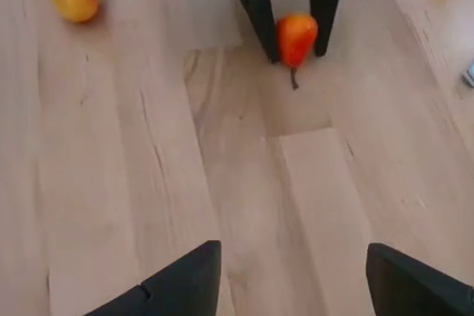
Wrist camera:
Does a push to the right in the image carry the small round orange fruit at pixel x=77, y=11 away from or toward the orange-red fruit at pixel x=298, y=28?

toward

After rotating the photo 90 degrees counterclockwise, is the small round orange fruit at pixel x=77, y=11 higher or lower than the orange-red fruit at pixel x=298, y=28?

lower

